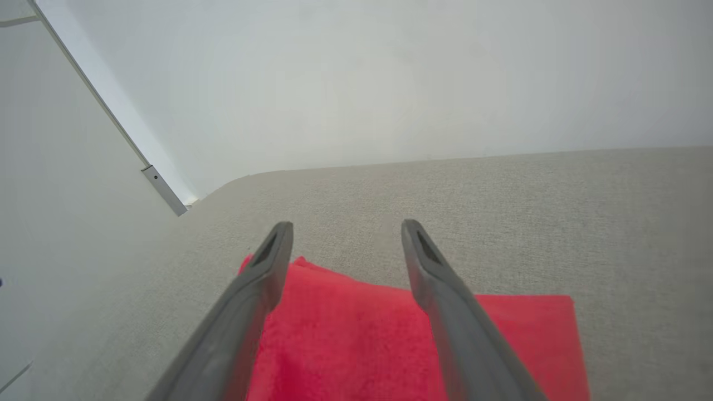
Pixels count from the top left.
- Guess how far the surface at (441,201) is from the lens. (in mm)
- 303 mm
- Work out whether the surface at (335,186) or the surface at (119,238) is the more distant one.
- the surface at (119,238)
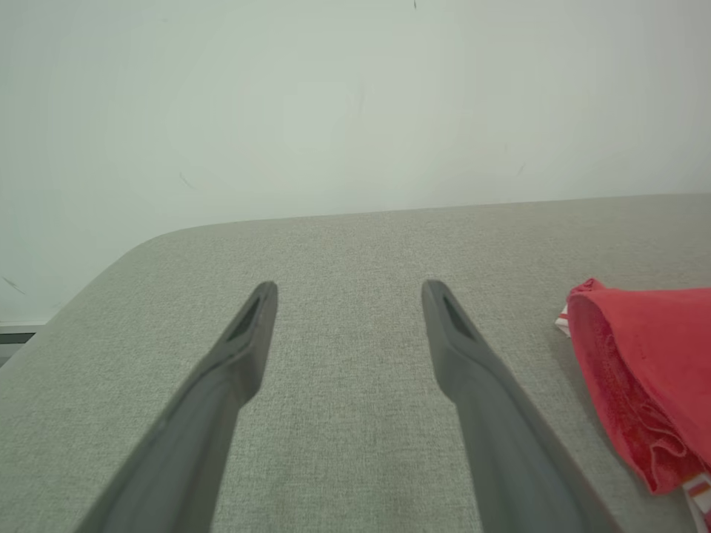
- Guess how far the surface at (408,448) is from the lens. (in mm)
- 197 mm
- Work out whether the surface at (113,215) or the surface at (652,350) is the more distant one.
- the surface at (113,215)
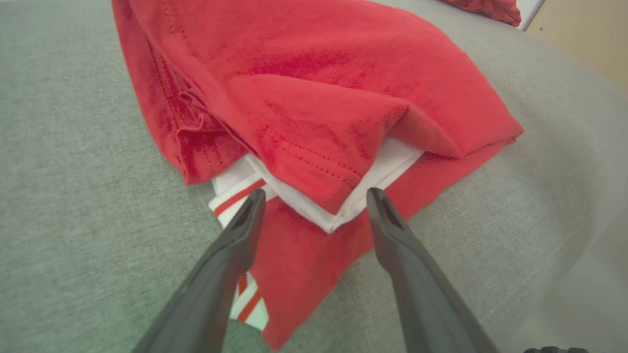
- Guess how far the surface at (256,340) is from the lens. (in mm)
- 95 mm
- Work out whether the surface at (70,326) or the surface at (436,84) is the more distant one.
- the surface at (436,84)
